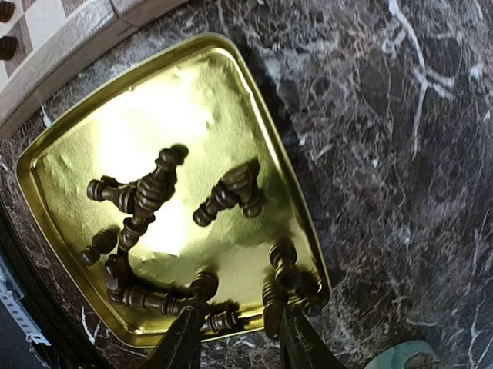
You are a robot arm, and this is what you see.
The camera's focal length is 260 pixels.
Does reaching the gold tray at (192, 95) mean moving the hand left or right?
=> left
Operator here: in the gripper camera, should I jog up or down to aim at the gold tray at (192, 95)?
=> up
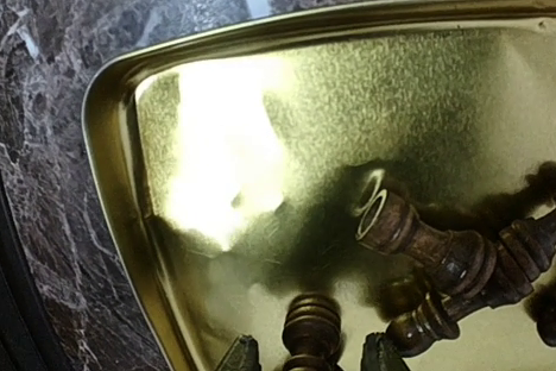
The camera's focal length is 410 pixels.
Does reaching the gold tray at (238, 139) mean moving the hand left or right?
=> left
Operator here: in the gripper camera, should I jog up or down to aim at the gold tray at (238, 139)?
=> up
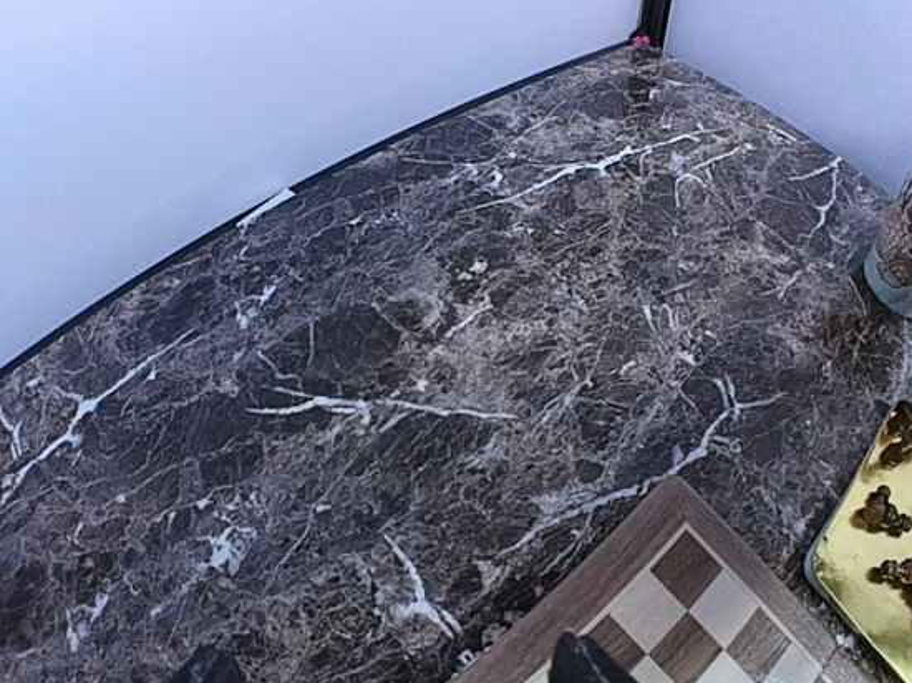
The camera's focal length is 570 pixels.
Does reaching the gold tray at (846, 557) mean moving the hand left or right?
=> right
